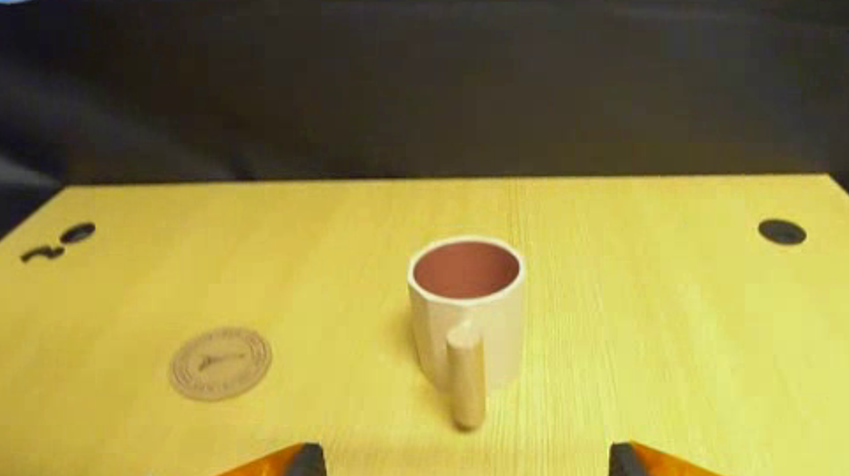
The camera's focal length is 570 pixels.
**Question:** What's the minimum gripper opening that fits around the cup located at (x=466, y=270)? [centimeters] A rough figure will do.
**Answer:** 7 cm.

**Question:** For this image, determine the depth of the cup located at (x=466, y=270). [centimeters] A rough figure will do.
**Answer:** 41 cm.

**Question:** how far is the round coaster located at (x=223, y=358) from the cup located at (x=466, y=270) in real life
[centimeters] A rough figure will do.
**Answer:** 22 cm.

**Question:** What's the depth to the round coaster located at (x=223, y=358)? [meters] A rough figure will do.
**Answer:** 0.43 m.

